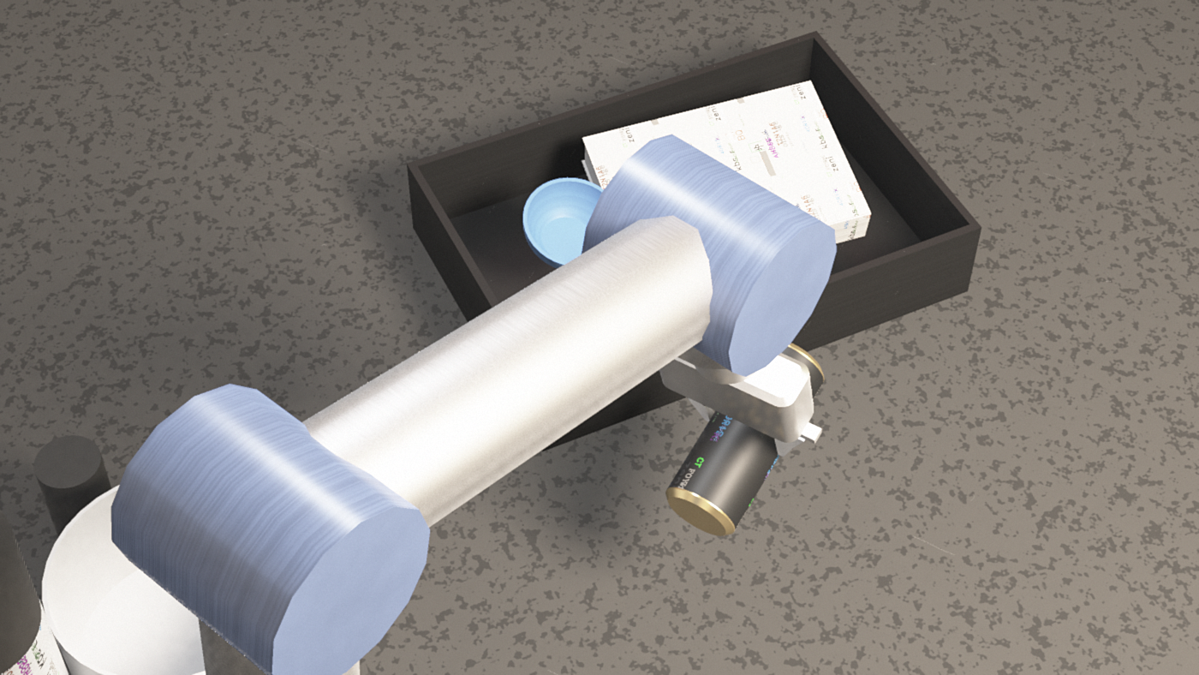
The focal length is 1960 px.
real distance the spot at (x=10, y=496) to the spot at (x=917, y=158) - 0.75 meters
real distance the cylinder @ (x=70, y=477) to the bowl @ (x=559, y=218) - 0.43 meters
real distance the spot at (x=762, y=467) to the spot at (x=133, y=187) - 0.66 meters
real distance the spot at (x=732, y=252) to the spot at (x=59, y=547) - 0.53 meters
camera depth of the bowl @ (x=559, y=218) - 1.56 meters
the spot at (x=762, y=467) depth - 1.31 meters
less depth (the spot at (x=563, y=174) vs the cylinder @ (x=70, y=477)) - the cylinder @ (x=70, y=477)
